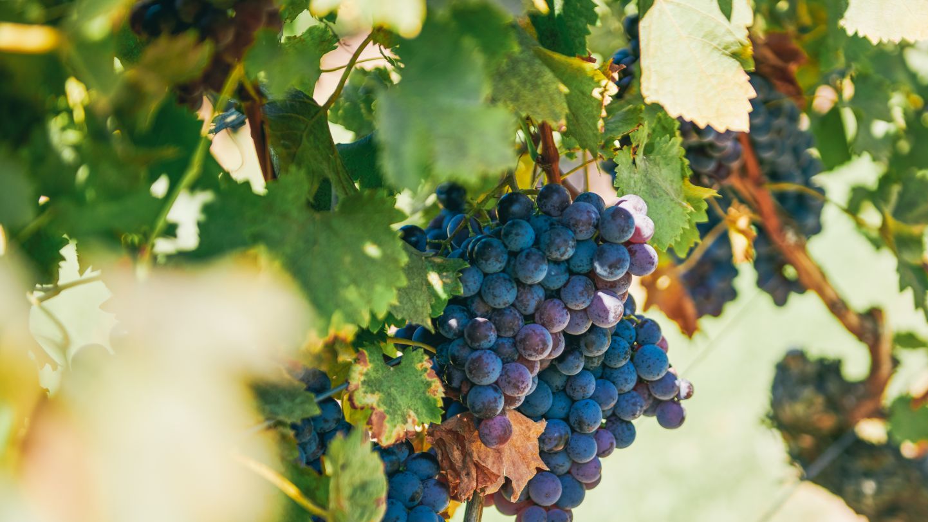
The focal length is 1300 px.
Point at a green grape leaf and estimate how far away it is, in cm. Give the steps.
Location: (315, 244)
Edges: (212, 202), (404, 281)
Apparent span = √((404 - 212)² + (281 - 202)²) = 208 px
Physical span ≈ 9.6 cm
Depth = focal length · physical span / apparent span = 1300 · 9.6 / 208 = 60.0 cm
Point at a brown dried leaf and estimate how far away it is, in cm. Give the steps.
Location: (483, 459)
Edges: (437, 457), (539, 454)
Apparent span = √((539 - 437)² + (457 - 454)²) = 102 px
Physical span ≈ 5.3 cm
Depth = focal length · physical span / apparent span = 1300 · 5.3 / 102 = 67.5 cm
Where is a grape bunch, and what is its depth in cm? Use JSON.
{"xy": [549, 334], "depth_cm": 66.8}
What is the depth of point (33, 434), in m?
0.516
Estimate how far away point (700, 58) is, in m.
0.681
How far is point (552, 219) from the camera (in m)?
0.681
